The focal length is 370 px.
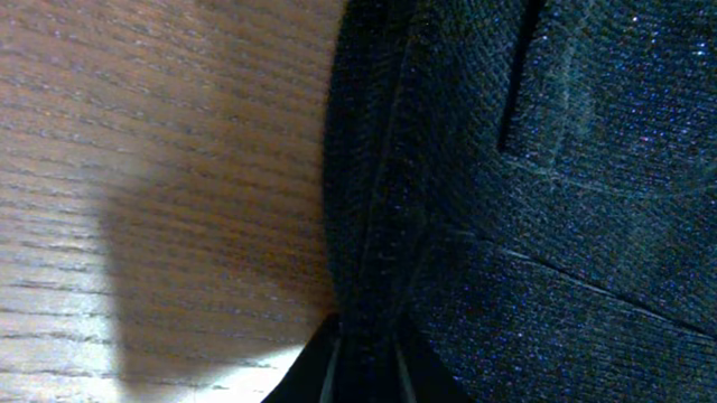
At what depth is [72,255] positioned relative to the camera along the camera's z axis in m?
0.080

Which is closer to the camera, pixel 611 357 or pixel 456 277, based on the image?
pixel 456 277

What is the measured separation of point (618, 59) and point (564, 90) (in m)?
0.023

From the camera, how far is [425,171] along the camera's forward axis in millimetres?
99

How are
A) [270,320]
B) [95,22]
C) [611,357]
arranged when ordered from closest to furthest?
1. [95,22]
2. [270,320]
3. [611,357]

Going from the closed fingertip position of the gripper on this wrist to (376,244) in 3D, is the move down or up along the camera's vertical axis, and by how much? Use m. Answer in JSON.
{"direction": "up", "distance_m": 0.023}

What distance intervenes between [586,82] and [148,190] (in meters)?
0.126

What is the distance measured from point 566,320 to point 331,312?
0.085 meters

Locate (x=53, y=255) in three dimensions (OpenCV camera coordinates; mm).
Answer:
(-67, 12, 78)

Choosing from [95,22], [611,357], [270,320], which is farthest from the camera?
[611,357]

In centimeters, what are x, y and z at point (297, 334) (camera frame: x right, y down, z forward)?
(-1.7, 3.6, 9.8)

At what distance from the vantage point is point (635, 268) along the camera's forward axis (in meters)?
0.131

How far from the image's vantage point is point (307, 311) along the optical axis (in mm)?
98

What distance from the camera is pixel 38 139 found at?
0.075 metres

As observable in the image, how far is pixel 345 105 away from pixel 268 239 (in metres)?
0.039

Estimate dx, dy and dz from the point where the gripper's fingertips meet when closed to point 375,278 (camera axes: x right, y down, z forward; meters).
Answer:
(0.005, -0.014, 0.002)

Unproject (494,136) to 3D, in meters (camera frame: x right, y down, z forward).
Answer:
(0.038, -0.019, 0.105)

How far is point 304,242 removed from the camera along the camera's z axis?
9.5 cm

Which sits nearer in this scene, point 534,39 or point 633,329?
point 534,39

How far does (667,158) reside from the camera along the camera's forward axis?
0.124 m

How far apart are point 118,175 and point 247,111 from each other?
0.104 ft

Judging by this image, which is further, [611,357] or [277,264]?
[611,357]

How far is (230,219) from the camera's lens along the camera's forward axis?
8.9 centimetres

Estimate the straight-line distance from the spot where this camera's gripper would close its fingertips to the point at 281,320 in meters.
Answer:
0.020

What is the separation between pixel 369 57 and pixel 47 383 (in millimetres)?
106

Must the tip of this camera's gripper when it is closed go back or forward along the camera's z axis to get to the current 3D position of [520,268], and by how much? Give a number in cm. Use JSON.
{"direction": "forward", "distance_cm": 2.0}

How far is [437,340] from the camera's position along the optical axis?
0.367 feet
